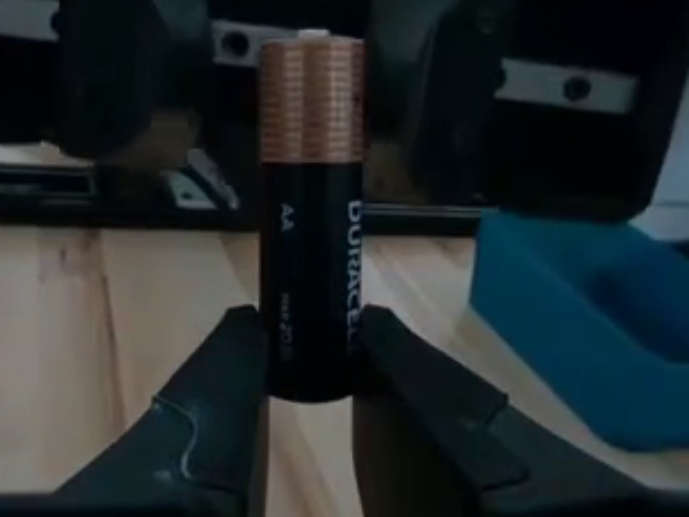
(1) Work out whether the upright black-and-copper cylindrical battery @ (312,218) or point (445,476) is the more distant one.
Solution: The upright black-and-copper cylindrical battery @ (312,218).
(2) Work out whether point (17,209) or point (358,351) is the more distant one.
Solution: Point (17,209).
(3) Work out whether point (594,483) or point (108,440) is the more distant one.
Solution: Point (108,440).
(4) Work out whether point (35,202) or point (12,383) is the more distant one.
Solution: Point (35,202).
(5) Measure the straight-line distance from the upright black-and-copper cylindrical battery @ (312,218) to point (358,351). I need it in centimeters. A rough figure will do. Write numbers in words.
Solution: Two centimetres.
